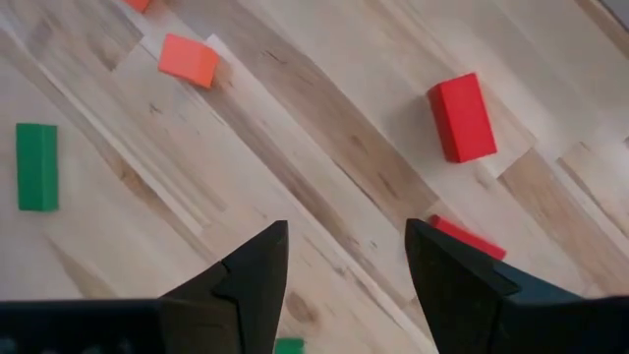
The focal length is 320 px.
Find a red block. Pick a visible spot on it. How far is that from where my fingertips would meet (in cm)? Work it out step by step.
Where the fingertips would meet: at (352, 231), depth ≈ 10.9 cm
Red block: at (457, 103), depth ≈ 22.9 cm
Ahead = object depth − fingertip depth = 22.9 − 10.9 = 12.0 cm
Right of the fingertips ≈ 8.8 cm
Down from the fingertips ≈ -7.2 cm
Distance = √(ahead² + right² + down²) = √(12.0² + 8.8² + (-7.2)²) = 16.5 cm
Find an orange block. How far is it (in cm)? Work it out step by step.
Pixel: (189, 59)
Opposite edges: (182, 78), (195, 41)
Span in the image = √((195 − 182)² + (78 − 41)²) = 39 px
Physical span ≈ 3.0 cm
Distance = focal length × physical span ÷ span in the image = 320 × 3.0 ÷ 39 = 24.6 cm
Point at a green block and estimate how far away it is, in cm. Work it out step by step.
Pixel: (35, 136)
Opposite edges: (35, 123), (38, 210)
Span in the image = √((38 − 35)² + (210 − 123)²) = 87 px
Physical span ≈ 7.4 cm
Distance = focal length × physical span ÷ span in the image = 320 × 7.4 ÷ 87 = 27.2 cm
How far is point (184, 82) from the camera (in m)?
0.270
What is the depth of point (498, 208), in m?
0.262
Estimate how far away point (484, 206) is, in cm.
26.2
